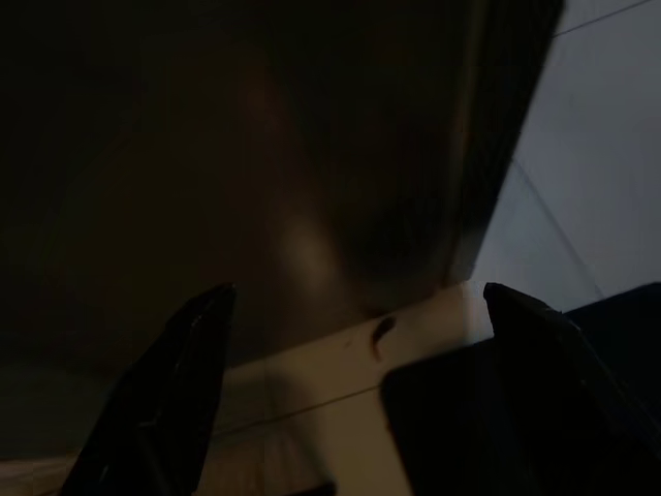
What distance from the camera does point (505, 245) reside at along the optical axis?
612 millimetres

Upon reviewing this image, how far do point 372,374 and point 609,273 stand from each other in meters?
0.360

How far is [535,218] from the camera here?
0.618 meters

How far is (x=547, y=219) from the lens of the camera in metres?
0.614

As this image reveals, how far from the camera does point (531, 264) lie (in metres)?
0.596

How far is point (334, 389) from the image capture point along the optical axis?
58.8cm

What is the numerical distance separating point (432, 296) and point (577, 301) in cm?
19.6

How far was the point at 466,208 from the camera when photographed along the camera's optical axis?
357 millimetres

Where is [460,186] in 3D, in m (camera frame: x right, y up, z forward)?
(0.095, 0.049, 0.314)

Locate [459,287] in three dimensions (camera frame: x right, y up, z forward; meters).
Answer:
(0.181, -0.054, 0.605)

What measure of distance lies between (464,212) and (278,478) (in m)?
0.424

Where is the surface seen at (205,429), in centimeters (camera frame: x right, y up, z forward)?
(-2.8, -3.8, 8.7)

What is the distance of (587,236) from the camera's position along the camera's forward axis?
59.5 centimetres

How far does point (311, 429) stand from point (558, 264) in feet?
1.378

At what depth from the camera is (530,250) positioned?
0.603 m

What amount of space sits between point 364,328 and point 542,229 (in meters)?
0.302

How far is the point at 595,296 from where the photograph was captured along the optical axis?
56.4cm
